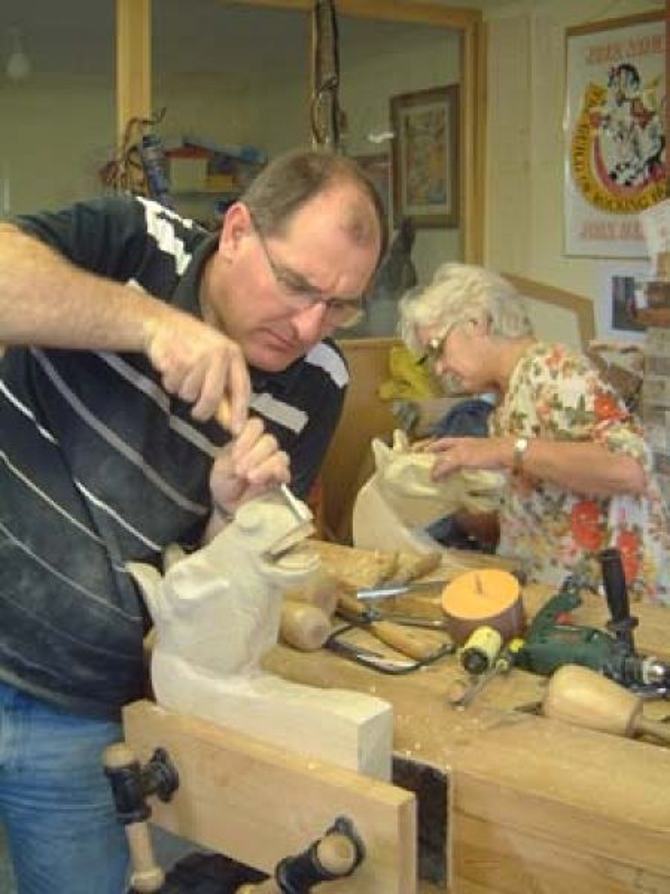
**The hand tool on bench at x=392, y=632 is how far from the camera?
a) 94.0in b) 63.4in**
a

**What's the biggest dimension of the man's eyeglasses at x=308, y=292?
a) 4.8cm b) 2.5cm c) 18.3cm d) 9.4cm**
c

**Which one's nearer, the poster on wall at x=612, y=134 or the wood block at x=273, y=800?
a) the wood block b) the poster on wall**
a

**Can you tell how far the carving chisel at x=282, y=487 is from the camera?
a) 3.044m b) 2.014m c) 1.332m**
b

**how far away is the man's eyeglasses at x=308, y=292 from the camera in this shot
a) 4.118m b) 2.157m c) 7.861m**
b

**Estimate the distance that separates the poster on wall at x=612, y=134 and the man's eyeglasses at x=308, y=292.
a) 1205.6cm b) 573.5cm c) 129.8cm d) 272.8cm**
d

